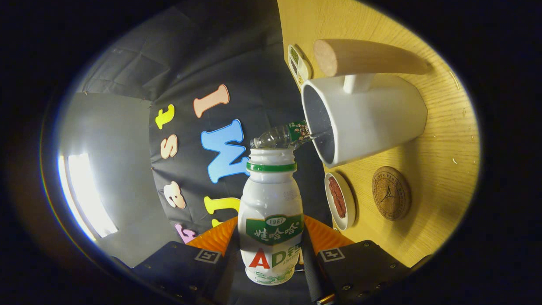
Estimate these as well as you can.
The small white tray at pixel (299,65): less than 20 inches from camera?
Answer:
yes
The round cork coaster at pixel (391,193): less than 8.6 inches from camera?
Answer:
yes
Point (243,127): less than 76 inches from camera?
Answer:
yes
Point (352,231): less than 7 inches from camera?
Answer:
no
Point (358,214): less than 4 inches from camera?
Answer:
no
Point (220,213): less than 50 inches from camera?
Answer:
yes
